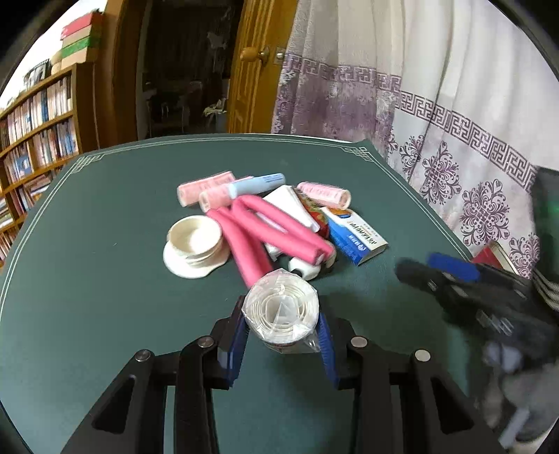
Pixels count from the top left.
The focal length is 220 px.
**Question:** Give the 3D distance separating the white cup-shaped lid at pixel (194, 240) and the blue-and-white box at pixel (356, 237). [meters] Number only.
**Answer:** 0.170

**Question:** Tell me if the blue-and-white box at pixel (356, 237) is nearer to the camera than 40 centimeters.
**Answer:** Yes

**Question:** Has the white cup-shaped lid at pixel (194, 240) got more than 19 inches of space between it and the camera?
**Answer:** No

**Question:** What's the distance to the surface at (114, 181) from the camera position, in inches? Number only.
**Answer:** 9.9

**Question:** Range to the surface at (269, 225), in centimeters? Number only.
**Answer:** 18.8

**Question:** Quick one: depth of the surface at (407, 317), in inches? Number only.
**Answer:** 7.3

